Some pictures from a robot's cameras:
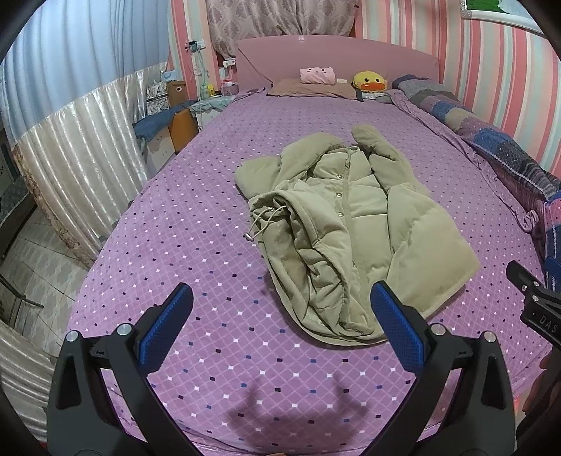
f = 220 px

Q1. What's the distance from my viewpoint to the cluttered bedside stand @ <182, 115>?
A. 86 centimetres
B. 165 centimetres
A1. B

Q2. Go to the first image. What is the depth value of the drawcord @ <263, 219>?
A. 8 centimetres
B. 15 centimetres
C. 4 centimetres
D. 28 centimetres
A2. D

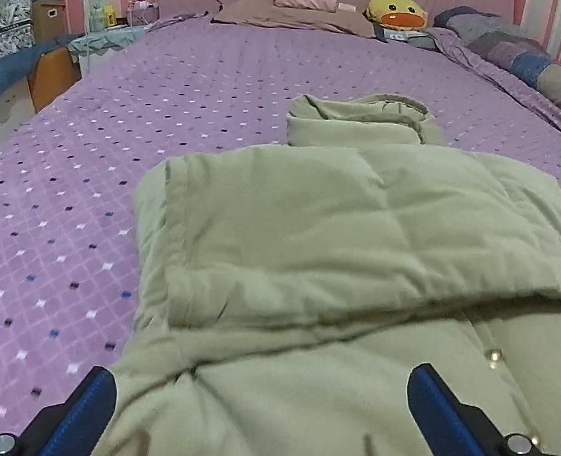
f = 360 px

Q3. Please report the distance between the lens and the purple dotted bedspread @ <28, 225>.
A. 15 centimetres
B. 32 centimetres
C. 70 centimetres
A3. B

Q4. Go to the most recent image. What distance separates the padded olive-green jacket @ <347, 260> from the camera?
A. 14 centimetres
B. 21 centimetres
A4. B

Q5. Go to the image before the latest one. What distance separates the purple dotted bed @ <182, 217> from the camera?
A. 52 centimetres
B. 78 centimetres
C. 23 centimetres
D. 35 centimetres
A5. A

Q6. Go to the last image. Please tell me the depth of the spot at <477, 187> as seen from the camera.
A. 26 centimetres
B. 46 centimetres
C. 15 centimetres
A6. A

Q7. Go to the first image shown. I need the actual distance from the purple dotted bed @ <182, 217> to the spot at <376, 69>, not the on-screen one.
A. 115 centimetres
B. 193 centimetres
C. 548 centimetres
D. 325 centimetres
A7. B

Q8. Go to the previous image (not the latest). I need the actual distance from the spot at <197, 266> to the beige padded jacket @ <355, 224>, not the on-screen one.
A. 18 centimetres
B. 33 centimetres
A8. B

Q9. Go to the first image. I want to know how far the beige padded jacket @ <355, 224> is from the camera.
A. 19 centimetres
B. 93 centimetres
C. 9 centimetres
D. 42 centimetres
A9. D

